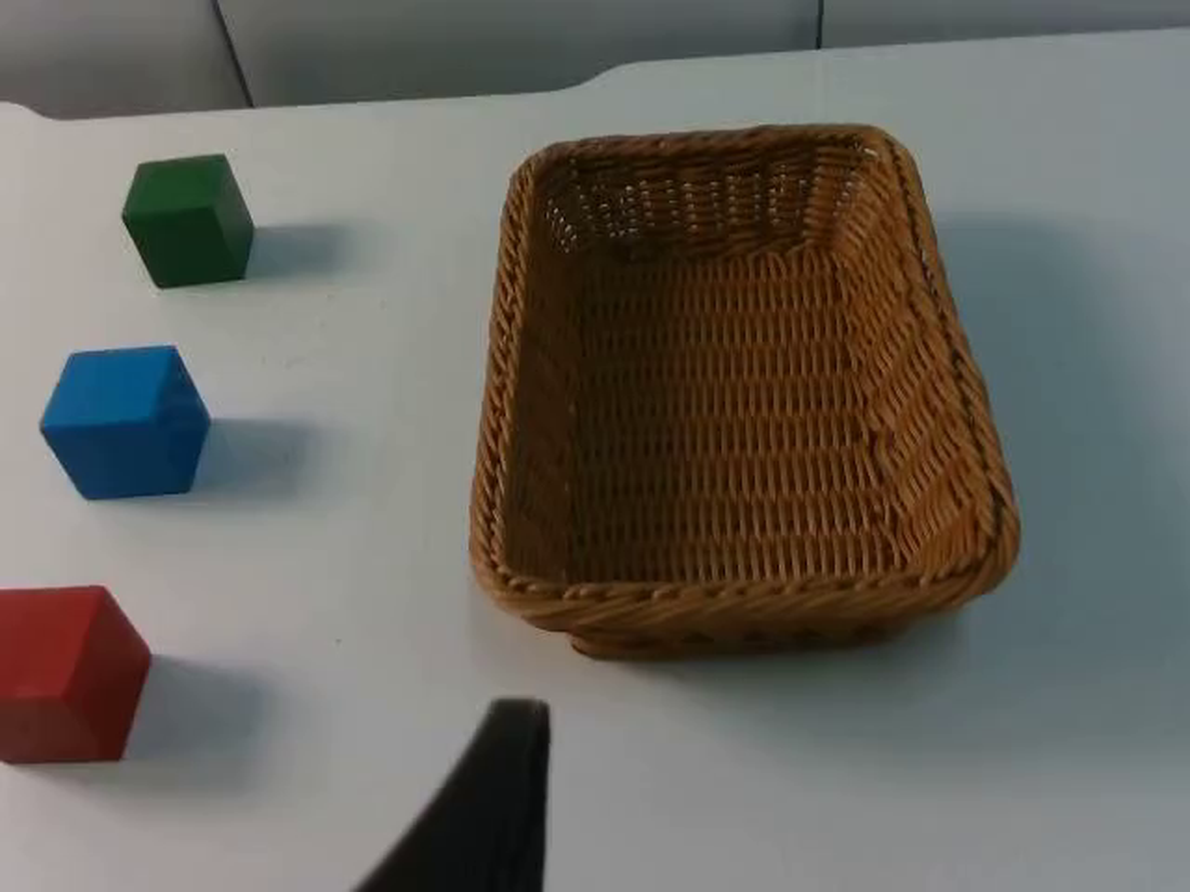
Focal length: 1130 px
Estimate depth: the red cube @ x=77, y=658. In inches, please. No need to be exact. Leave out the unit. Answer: 17
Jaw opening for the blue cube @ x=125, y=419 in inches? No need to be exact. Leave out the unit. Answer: 3
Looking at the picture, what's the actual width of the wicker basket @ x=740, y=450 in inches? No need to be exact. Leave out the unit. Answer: 8
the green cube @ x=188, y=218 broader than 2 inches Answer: Yep.
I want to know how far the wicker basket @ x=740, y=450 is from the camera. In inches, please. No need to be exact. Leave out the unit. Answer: 20
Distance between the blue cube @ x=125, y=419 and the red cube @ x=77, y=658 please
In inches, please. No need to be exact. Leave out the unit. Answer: 5
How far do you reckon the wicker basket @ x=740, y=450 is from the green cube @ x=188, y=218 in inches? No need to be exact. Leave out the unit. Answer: 13
